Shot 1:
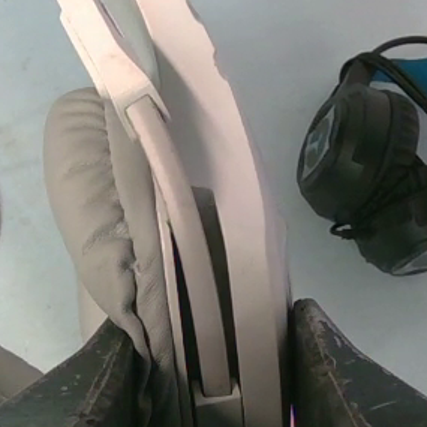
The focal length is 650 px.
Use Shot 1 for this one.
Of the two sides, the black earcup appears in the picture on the right.
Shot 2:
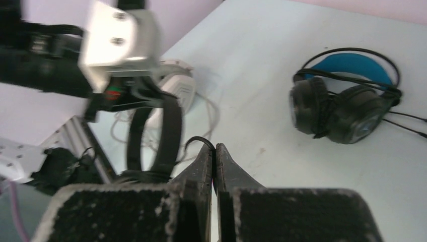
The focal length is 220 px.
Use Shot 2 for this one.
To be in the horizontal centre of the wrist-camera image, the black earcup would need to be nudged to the left.
